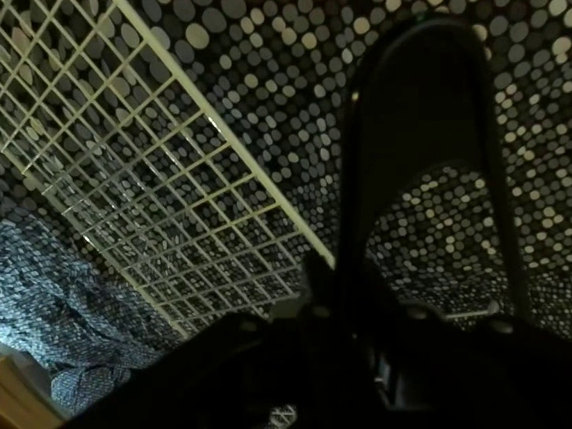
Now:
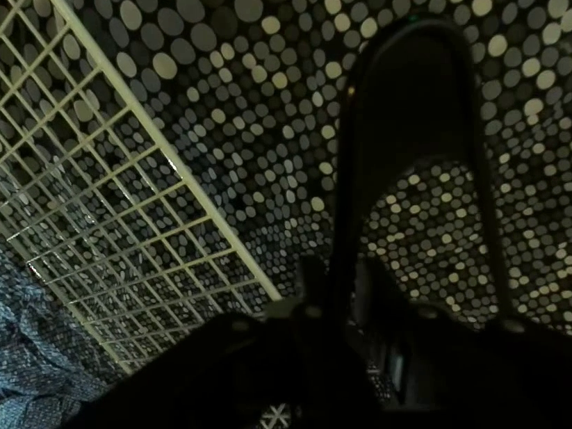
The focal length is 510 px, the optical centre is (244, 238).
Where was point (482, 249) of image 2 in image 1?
[515, 191]
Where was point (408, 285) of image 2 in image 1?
[443, 232]
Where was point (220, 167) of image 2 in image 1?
[255, 131]
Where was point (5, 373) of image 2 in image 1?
[58, 347]
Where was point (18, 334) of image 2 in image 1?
[67, 309]
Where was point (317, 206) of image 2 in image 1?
hidden
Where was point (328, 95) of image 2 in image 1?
[357, 51]
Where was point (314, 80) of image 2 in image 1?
[343, 37]
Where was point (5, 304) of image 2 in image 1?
[54, 281]
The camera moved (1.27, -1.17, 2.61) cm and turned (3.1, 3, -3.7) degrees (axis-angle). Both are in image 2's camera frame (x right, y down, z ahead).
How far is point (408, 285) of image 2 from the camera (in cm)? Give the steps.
Match in image 1: (443, 232)
Lens distortion: small
Corrected for the turn = (443, 232) rotated by (-3.1, -3, 3.7) degrees = (412, 271)
Parallax in y = 271 - 285 = -14 px
Pixels from centre = 271 - 238 = 33 px
Depth = (focal length * move down - pixels from centre * move ahead) / parallax = (510 * (-1.17) - 33 * 2.61) / (-14) = (-596.7 - 86.13) / (-14) = -682.83 / (-14) = 48.8 cm
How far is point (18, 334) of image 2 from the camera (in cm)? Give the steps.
Match in image 1: (67, 309)
Lens distortion: small
Corrected for the turn = (67, 309) rotated by (-3.1, -3, 3.7) degrees = (30, 326)
Parallax in x = 30 - 18 = 12 px
Pixels from centre = 30 - 244 = -214 px
Depth = (focal length * move right - pixels from centre * move ahead) / parallax = (510 * 1.27 - (-214) * 2.61) / 12 = (647.7 - (-558.54)) / 12 = 1206.24 / 12 = 100.5 cm
